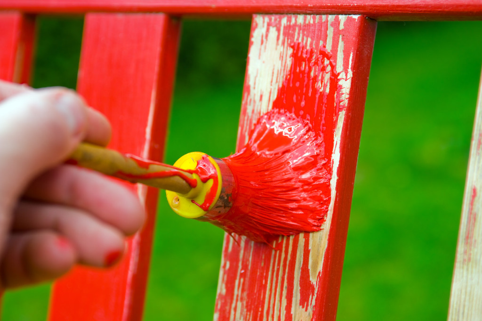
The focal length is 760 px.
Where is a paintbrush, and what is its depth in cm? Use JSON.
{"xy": [240, 180], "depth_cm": 32.3}
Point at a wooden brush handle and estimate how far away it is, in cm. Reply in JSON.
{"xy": [129, 168], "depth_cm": 26.8}
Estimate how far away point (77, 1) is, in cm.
42.2
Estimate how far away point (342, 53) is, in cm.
32.0
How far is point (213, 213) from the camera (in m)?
0.316
